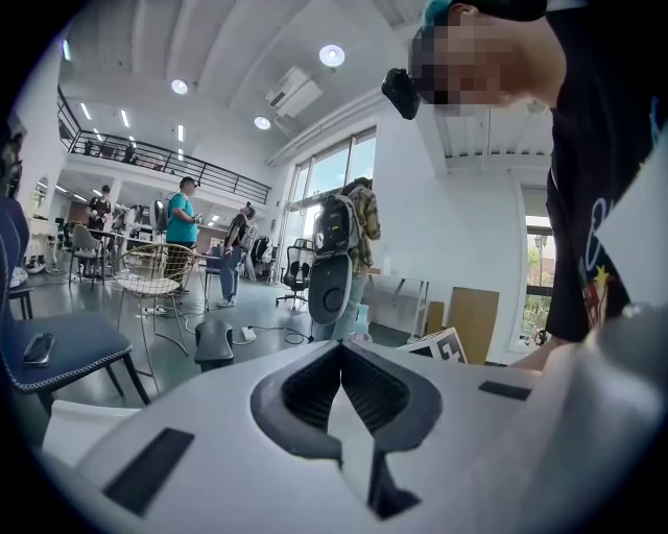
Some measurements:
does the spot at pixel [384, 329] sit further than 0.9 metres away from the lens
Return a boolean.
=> True
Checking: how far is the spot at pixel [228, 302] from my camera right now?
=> 1.97 metres
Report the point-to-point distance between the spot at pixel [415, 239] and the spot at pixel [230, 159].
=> 6.12 metres
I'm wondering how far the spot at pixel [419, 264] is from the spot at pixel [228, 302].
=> 2.79 metres
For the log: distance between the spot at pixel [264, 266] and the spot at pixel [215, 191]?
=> 2.89 metres
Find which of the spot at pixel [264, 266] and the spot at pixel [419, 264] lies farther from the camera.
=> The spot at pixel [264, 266]
